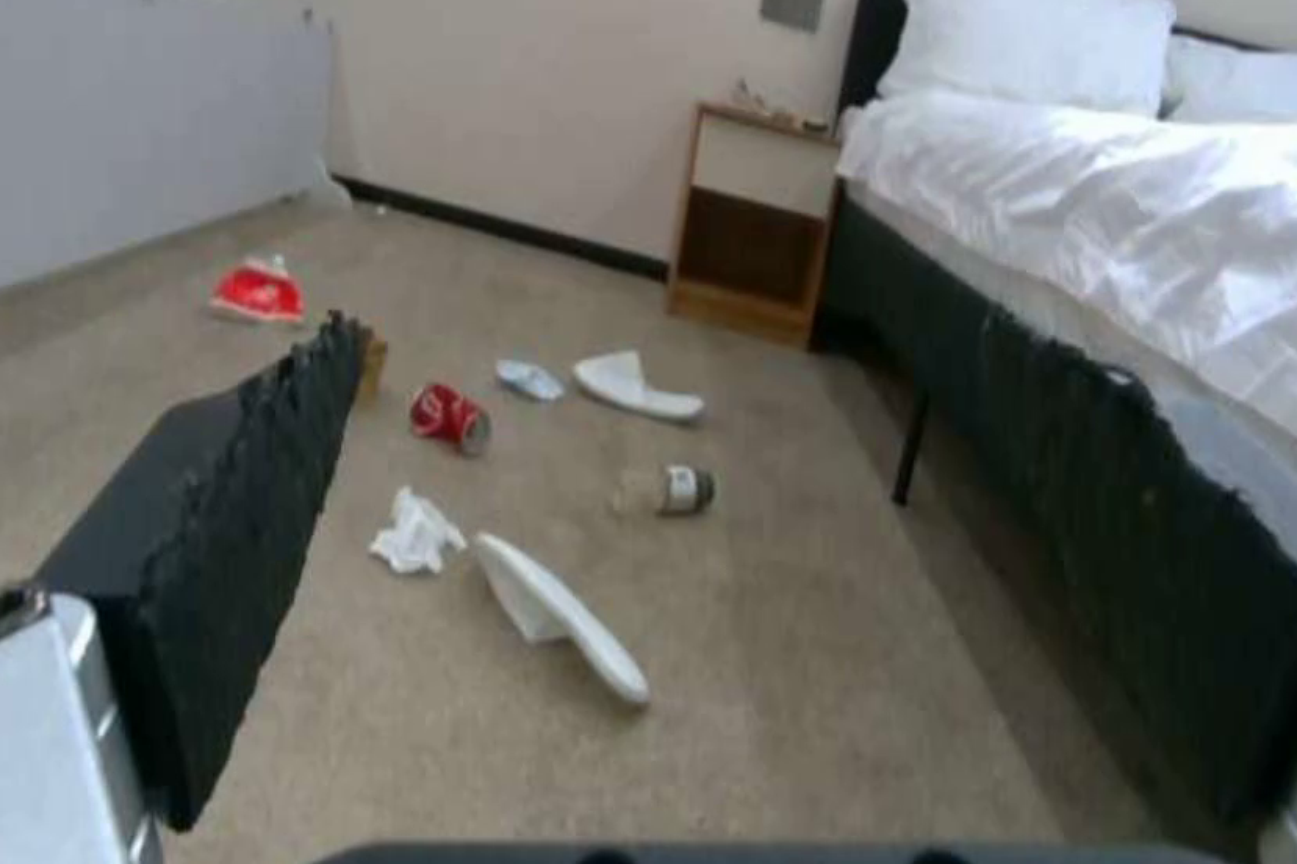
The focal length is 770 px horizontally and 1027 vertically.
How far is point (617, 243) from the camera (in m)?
2.429
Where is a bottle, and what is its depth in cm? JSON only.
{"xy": [678, 490], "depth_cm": 117.0}
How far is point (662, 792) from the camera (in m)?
0.732
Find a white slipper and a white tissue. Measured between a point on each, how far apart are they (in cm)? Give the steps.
White slipper: pixel (532, 595), depth ≈ 87.0 cm
White tissue: pixel (423, 532), depth ≈ 96.5 cm
Offset in the image plane ≈ 15.3 cm
Depth offset = 96.5 - 87.0 = 9.5 cm
Straight-line distance = √(offset in the image plane² + depth offset²) = √(15.3² + 9.5²) = 18.0 cm
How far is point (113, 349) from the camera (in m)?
1.232
